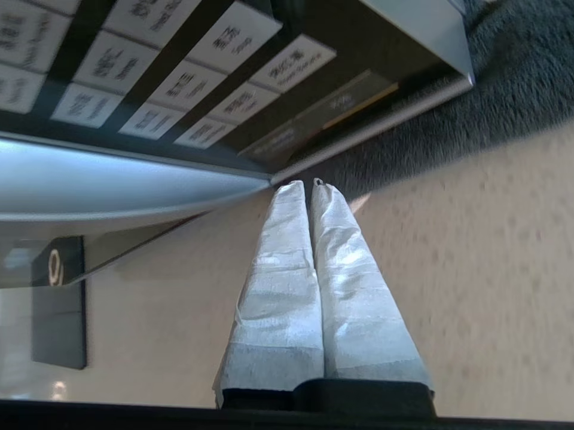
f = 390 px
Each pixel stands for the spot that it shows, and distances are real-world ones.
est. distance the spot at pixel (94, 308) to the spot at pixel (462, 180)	437 mm.
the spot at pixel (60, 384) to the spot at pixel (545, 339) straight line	618 mm.
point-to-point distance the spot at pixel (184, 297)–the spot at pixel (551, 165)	252 mm.
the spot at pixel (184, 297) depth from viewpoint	300 mm.
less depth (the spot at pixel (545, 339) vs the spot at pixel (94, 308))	The spot at pixel (545, 339).
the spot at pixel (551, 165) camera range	130 mm.
